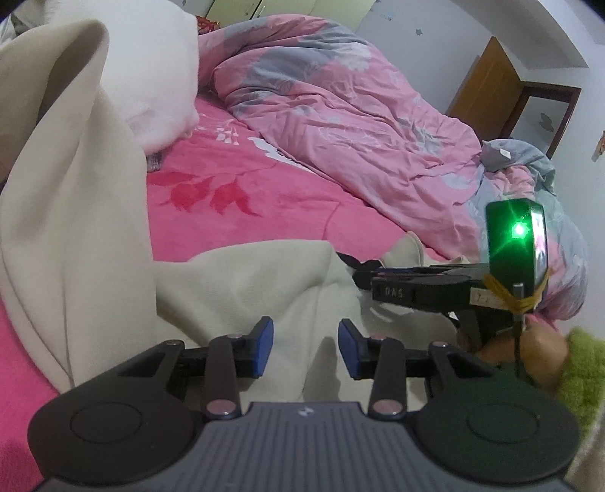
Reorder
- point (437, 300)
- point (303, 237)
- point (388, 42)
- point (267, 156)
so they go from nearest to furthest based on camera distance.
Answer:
point (437, 300) < point (303, 237) < point (267, 156) < point (388, 42)

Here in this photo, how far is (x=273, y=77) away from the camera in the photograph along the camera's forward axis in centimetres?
58.6

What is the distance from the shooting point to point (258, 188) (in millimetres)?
326

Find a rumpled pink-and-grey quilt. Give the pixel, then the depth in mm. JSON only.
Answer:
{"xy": [340, 98], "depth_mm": 613}

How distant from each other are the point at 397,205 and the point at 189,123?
35.8 cm

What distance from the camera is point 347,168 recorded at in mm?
493

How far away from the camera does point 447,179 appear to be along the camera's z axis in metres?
0.565

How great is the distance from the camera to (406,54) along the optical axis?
179.3 cm

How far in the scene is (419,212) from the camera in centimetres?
45.4

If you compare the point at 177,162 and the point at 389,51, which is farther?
the point at 389,51

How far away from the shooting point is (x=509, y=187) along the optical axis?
593 millimetres

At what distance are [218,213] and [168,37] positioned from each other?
0.781ft

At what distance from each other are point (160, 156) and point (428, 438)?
333 mm

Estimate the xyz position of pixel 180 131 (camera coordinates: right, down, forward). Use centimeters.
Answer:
(-15.1, -15.6, 29.7)

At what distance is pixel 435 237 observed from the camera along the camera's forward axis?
0.447 m

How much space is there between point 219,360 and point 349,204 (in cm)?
37.5

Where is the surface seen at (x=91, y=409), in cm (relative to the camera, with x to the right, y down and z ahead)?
(-5.3, 3.7, 4.7)

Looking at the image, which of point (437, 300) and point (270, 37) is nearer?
point (437, 300)
